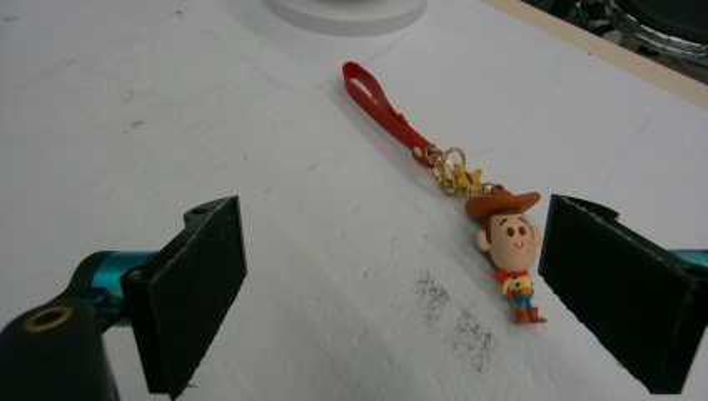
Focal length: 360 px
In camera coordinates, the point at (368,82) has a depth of 10.6 inches.
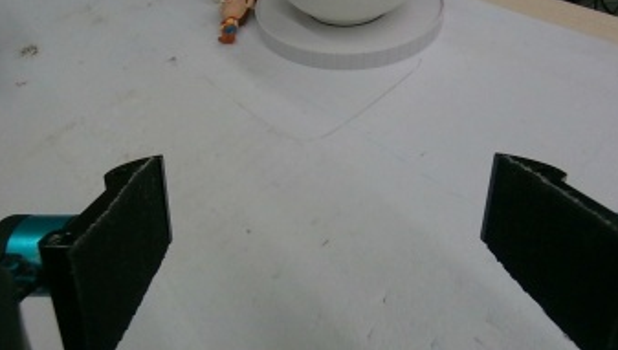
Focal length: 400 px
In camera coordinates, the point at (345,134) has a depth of 10.6 inches.
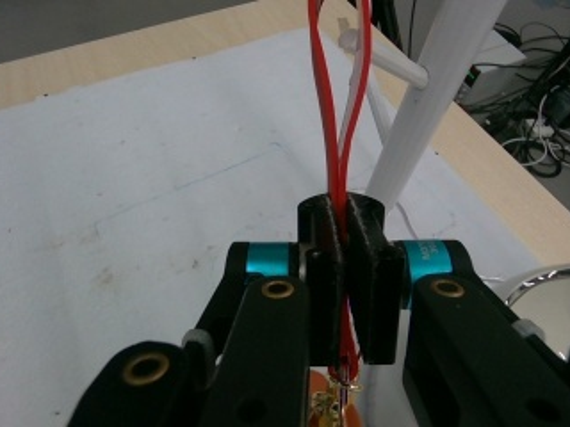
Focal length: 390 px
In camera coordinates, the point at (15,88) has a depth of 13.7 inches.
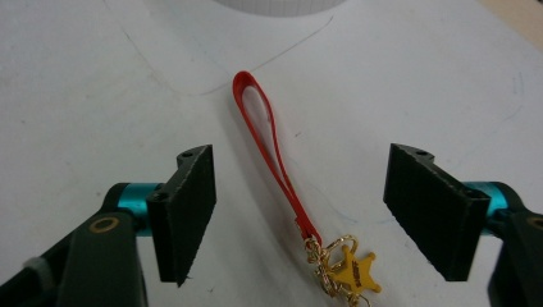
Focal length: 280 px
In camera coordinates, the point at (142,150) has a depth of 6.4 inches.
